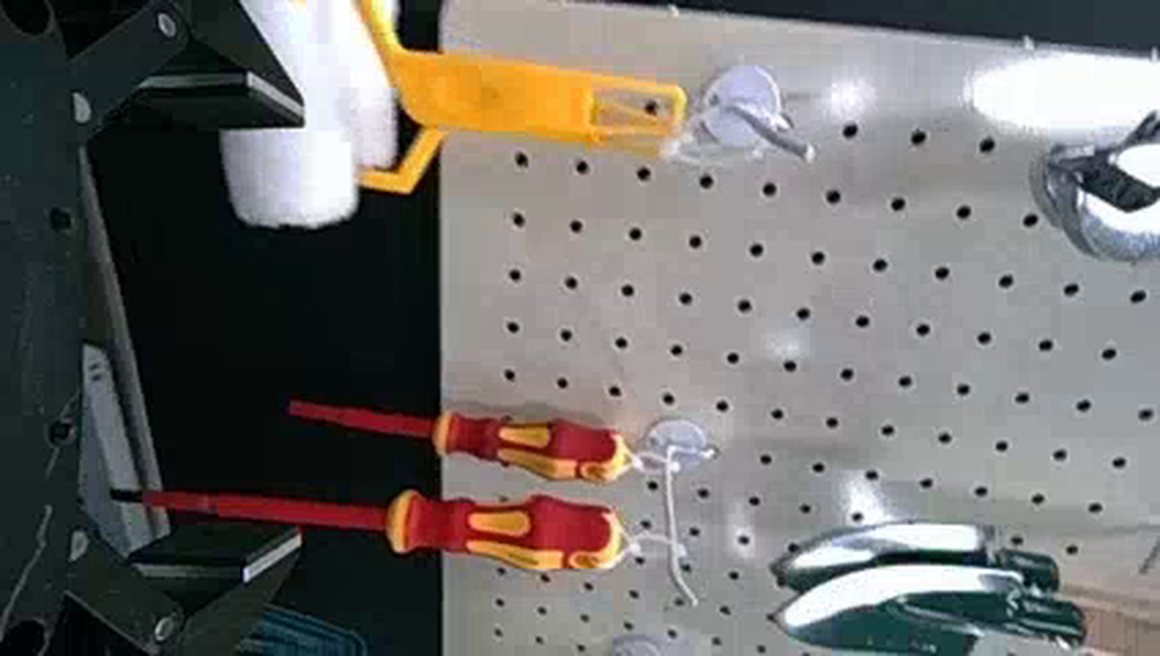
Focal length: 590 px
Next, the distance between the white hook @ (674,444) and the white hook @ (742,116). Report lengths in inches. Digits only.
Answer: 7.1
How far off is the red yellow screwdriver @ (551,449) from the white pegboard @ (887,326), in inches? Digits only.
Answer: 7.0
